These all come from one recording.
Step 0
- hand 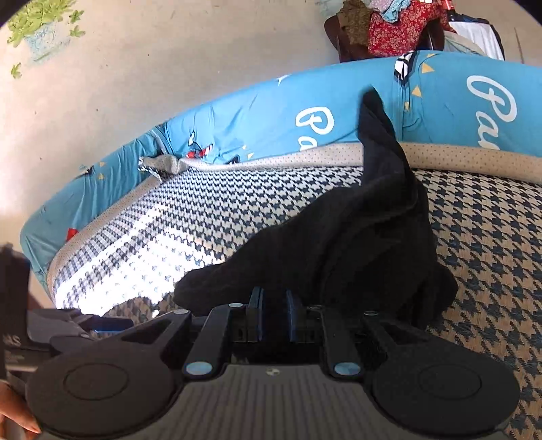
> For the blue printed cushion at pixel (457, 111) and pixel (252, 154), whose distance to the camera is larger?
Pixel (252, 154).
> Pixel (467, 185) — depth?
29 cm.
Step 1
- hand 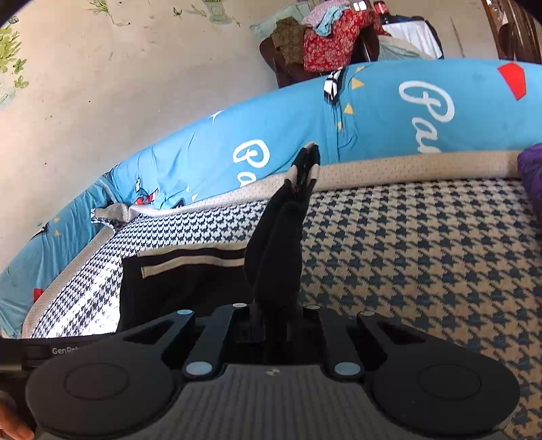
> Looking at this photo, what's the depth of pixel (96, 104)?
68 cm.
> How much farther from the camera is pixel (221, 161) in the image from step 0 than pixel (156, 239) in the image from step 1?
8 cm.
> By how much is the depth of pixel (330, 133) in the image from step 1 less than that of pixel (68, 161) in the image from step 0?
28 cm.
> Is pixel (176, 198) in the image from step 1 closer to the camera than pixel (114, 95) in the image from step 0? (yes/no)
Yes.
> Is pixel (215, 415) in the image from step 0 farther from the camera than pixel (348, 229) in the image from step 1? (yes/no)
No.
